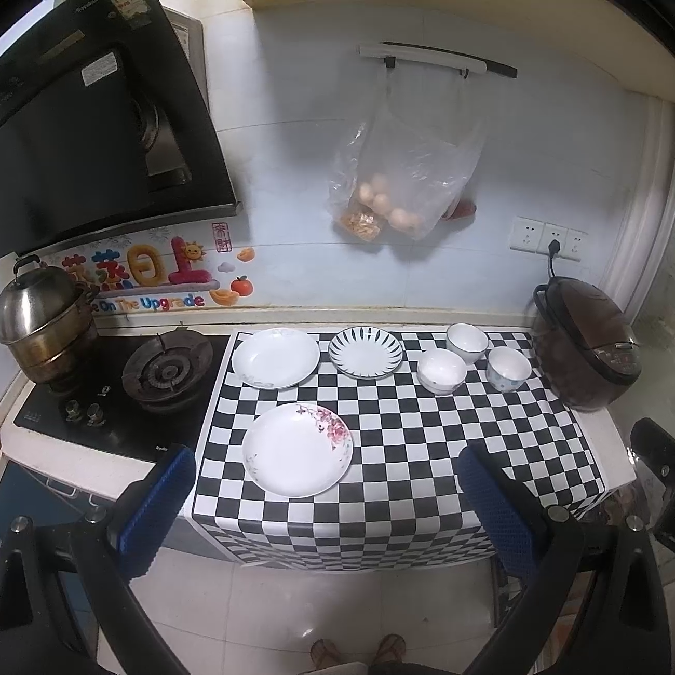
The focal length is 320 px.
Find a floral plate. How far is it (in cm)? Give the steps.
Location: (297, 448)
Edges: (242, 450), (353, 450)
Size in pixels = 353 − 242 = 111 px
Actual size ≈ 21.3 cm
Depth = focal length × actual size / size in pixels = 320 × 21.3 / 111 = 61.4 cm
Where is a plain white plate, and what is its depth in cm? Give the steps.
Location: (275, 357)
Edges: (232, 362), (319, 356)
Size in pixels = √((319 − 232)² + (362 − 356)²) = 87 px
Actual size ≈ 21.6 cm
Depth = focal length × actual size / size in pixels = 320 × 21.6 / 87 = 79.4 cm
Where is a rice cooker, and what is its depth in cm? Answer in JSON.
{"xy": [586, 349], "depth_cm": 56.6}
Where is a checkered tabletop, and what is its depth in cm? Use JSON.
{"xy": [428, 441], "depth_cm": 61.6}
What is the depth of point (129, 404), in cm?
66.1
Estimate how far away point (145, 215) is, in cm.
51.9
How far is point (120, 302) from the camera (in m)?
0.777
